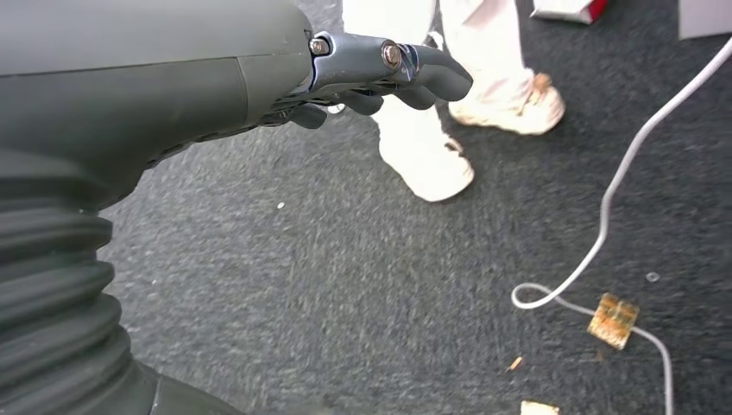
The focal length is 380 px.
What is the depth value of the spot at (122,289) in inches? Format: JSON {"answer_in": 32.2}
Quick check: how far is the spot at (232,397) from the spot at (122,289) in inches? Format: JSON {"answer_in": 14.8}
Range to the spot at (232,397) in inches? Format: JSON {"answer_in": 25.9}
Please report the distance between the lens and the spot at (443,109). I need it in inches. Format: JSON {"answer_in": 37.6}
